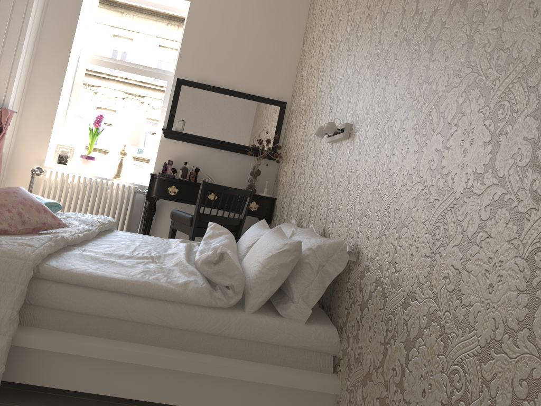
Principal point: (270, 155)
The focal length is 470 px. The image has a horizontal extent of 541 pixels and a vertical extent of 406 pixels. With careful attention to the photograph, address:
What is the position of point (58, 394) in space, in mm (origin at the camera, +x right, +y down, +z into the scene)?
(-777, 876, 1712)

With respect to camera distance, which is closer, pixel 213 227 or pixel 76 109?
pixel 213 227

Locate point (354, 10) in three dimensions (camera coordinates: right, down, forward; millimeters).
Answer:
(471, -816, 2623)

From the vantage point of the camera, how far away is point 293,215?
3151 millimetres

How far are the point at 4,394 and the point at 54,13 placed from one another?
11.6ft

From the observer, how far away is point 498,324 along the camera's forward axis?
0.89 m

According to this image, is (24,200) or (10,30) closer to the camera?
(24,200)

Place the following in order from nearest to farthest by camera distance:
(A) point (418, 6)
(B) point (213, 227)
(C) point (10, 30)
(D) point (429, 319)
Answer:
(D) point (429, 319)
(A) point (418, 6)
(B) point (213, 227)
(C) point (10, 30)

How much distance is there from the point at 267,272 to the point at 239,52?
3.08m

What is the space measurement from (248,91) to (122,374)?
319 centimetres

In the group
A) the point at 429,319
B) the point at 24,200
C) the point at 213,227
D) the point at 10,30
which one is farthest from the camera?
the point at 10,30

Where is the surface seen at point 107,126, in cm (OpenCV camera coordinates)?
(-158, -28, 452)

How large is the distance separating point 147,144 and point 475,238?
3915 millimetres

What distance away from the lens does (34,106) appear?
4.20 meters

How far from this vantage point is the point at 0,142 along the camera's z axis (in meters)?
3.87

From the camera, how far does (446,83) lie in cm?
131

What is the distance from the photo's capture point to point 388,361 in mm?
1310

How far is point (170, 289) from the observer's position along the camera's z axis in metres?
1.65

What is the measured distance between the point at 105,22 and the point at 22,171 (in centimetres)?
163

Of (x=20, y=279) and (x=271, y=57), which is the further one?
(x=271, y=57)

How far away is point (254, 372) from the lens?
1587 millimetres

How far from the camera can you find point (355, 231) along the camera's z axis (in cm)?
181

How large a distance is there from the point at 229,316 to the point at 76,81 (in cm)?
354
